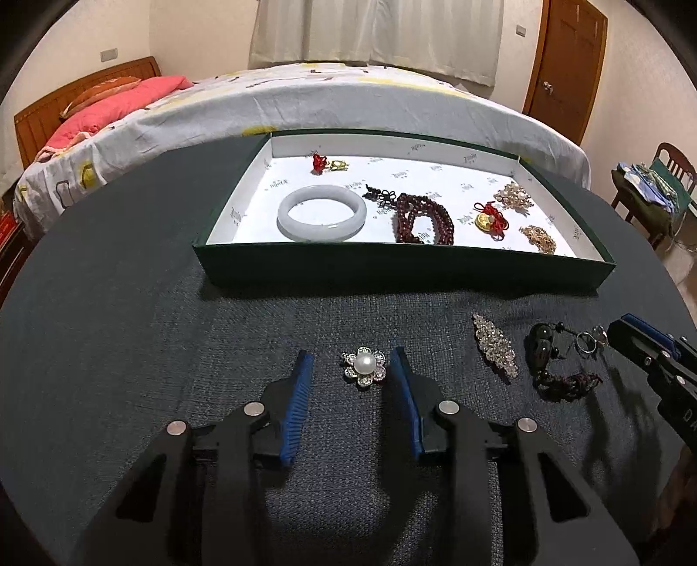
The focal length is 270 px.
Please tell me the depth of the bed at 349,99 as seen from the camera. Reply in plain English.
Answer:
Seen from the camera, the bed at 349,99 lies at a depth of 16.3 inches.
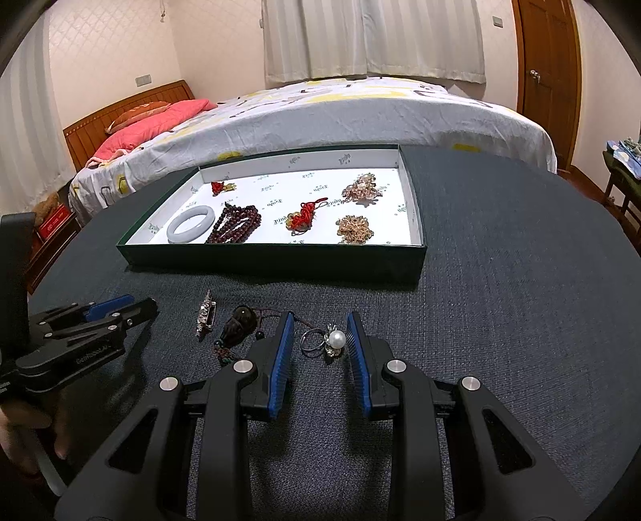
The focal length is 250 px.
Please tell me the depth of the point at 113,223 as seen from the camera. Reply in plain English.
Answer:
Seen from the camera, the point at 113,223 lies at a depth of 15.3 inches.
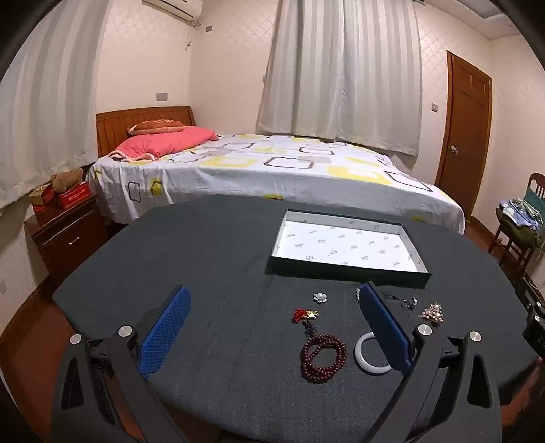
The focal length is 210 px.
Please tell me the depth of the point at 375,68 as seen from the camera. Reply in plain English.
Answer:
Seen from the camera, the point at 375,68 lies at a depth of 55.5 inches.
